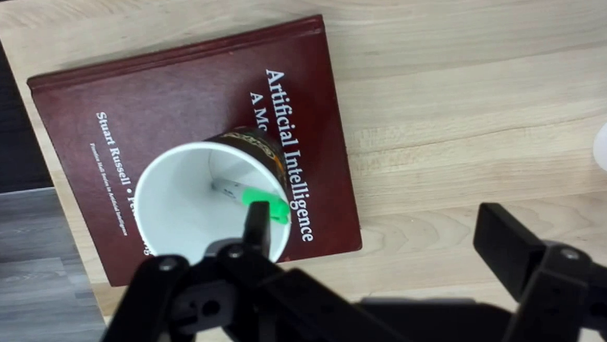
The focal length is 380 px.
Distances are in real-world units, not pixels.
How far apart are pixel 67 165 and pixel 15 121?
1.205 m

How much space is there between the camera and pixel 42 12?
328mm

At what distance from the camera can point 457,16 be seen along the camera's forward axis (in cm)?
30.9

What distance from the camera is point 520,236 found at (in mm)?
129

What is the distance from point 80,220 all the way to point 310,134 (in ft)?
0.841

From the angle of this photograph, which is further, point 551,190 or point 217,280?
point 551,190

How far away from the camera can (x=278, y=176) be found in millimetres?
226

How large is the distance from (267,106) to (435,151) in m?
0.155

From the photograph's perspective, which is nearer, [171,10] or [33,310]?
[171,10]

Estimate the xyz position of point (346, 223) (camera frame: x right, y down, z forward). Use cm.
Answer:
(3.7, 4.6, 33.1)

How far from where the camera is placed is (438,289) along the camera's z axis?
0.387 meters

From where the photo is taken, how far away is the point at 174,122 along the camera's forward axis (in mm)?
311

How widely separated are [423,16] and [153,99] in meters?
0.227

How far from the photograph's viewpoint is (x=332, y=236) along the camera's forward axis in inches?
13.19

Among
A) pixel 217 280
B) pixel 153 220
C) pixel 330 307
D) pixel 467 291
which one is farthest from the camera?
pixel 467 291

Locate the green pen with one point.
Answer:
[261, 198]

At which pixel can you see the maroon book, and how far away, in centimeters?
(190, 97), 30.3 centimeters

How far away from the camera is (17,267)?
144.9 cm

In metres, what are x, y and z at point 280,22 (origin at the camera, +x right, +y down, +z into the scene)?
(-0.019, -0.123, 0.318)
